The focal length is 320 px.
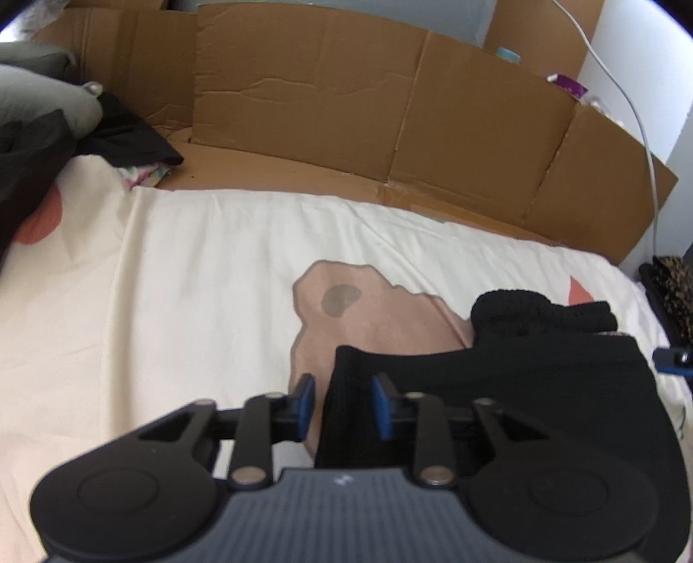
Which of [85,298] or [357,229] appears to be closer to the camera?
[85,298]

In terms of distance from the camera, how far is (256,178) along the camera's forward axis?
0.36 meters

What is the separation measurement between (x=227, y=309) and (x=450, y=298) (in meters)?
0.17

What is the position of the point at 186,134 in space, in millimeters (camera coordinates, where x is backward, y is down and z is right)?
(-384, -255, -236)

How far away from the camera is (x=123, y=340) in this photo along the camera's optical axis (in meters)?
0.16

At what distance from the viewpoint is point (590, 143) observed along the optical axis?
292 mm

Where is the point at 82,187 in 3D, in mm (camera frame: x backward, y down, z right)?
(-194, -104, -231)

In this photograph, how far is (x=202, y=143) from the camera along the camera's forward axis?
392 mm

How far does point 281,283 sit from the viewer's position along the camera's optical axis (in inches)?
8.85

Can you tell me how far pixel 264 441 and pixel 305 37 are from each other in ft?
1.36

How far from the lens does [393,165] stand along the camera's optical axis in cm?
39.1

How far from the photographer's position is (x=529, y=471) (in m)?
0.05

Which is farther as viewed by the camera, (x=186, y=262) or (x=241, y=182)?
(x=241, y=182)

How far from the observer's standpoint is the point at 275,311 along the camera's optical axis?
0.21m

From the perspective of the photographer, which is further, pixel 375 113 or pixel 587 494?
pixel 375 113

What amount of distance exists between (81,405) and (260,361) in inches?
4.62

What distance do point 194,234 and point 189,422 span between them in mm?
198

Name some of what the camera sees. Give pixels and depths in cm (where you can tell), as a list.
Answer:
- cream bed sheet (173, 282): 20.2 cm
- folded black knit garment (520, 390): 17.2 cm
- flattened cardboard wall (303, 108): 35.2 cm
- white cable (646, 146)
